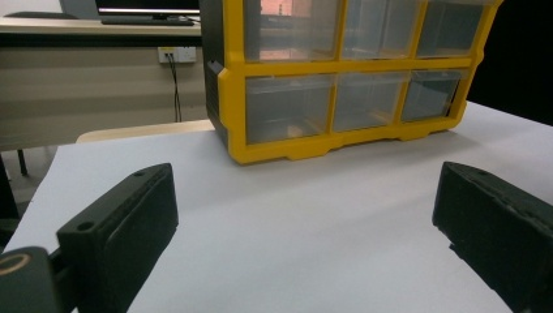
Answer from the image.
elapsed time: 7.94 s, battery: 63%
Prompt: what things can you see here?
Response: drawer organizer, gripper fingers, tables, monitor, wall outlet

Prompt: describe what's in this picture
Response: a yellow and black organizer with clear drawers sits on a white table, with dark gripper fingers on either side in front and a monitor on a desk behind.

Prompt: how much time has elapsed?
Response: 7.94 s

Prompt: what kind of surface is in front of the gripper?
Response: a plain white tabletop

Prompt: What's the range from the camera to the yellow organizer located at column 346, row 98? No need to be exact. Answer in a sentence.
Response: From the lens, the yellow organizer located at column 346, row 98 is about 38 centimetres away.

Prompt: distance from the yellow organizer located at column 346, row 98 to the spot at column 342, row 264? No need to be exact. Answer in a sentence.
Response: The vector from the yellow organizer located at column 346, row 98 to the spot at column 342, row 264 has a length of 23 centimetres.

